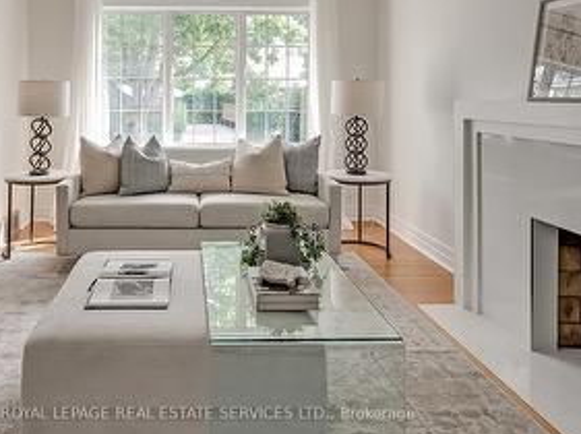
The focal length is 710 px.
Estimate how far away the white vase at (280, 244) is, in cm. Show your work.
Opposite edges: (280, 224), (280, 263)
Actual span ≈ 16.7 cm
Apparent span = 263 - 224 = 39 px
Distance = focal length × actual span / apparent span = 710 × 16.7 / 39 = 304.0 cm
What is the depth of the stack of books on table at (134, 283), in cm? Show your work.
Opposite edges: (89, 286), (171, 285)
Actual span ≈ 34.2 cm
Apparent span = √((171 - 89)² + (286 - 285)²) = 82 px
Distance = focal length × actual span / apparent span = 710 × 34.2 / 82 = 296.1 cm
